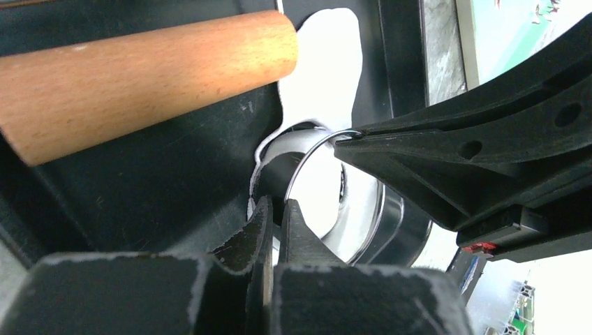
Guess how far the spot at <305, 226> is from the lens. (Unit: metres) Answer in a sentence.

The spot at <305, 226> sits about 0.103m away.

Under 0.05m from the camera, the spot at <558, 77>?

no

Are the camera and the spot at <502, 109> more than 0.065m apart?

yes

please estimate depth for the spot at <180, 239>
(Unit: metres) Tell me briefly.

About 0.145m from the camera.

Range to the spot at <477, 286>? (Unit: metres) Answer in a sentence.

It's roughly 0.484m from the lens.

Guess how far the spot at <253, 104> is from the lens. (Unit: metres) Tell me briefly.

Approximately 0.157m.

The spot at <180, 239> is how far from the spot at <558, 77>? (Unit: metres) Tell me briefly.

Roughly 0.164m in a straight line.

